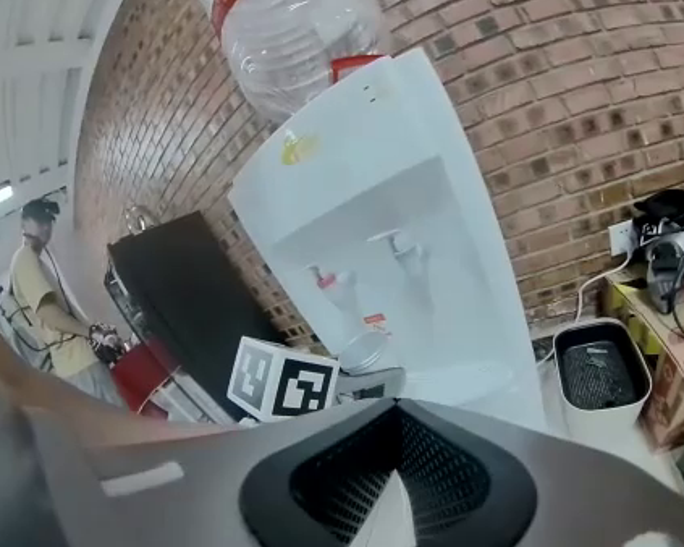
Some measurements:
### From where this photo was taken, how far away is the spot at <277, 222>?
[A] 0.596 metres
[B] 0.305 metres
[B]

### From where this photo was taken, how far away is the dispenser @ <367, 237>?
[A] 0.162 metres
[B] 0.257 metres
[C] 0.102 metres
[B]

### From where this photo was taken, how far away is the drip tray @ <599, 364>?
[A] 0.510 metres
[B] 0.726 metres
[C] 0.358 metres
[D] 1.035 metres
[C]

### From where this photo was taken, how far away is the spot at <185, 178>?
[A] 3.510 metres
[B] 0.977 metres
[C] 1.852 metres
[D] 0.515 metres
[B]

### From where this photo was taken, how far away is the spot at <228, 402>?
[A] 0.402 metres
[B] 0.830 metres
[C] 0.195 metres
[B]

